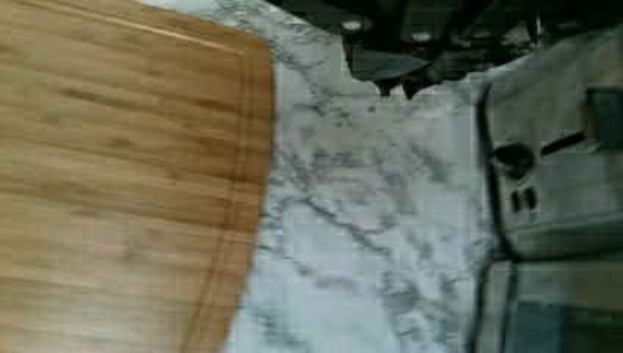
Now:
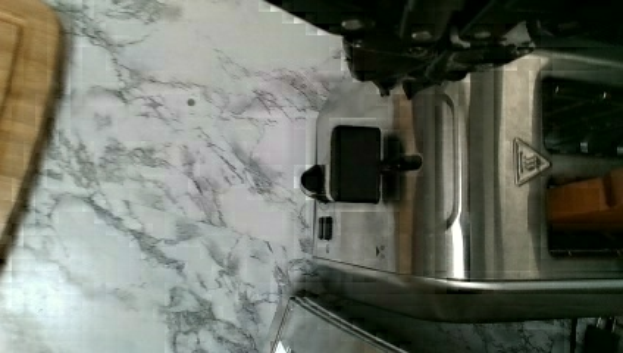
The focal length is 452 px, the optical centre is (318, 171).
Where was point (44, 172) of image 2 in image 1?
[270, 181]
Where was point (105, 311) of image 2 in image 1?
[335, 297]
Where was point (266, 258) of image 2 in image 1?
[453, 240]
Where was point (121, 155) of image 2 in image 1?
[326, 160]
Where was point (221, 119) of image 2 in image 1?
[396, 121]
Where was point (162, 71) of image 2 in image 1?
[344, 85]
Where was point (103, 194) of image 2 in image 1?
[318, 196]
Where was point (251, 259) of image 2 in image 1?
[442, 242]
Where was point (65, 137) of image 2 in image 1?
[281, 149]
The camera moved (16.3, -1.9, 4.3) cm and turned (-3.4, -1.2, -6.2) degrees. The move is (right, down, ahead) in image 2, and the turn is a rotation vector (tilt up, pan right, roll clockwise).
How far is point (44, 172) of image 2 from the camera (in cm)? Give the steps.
Match in image 1: (270, 181)
Lens distortion: small
Corrected for the turn = (270, 181) rotated by (3.4, 1.2, 6.2) degrees = (280, 149)
Parallax in x = 280 - 44 = 236 px
Pixels from centre = 280 - 318 = -38 px
Depth = (focal length * move right - pixels from centre * move ahead) / parallax = (452 * 16.3 - (-38) * 4.3) / 236 = (7367.6 - (-163.4)) / 236 = 7531 / 236 = 31.9 cm
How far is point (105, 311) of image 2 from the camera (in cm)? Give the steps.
Match in image 1: (335, 297)
Lens distortion: small
Corrected for the turn = (335, 297) rotated by (3.4, 1.2, 6.2) degrees = (332, 270)
Parallax in x = 332 - 105 = 227 px
Pixels from centre = 332 - 318 = 14 px
Depth = (focal length * move right - pixels from centre * move ahead) / parallax = (452 * 16.3 - 14 * 4.3) / 227 = (7367.6 - 60.2) / 227 = 7307.4 / 227 = 32.2 cm
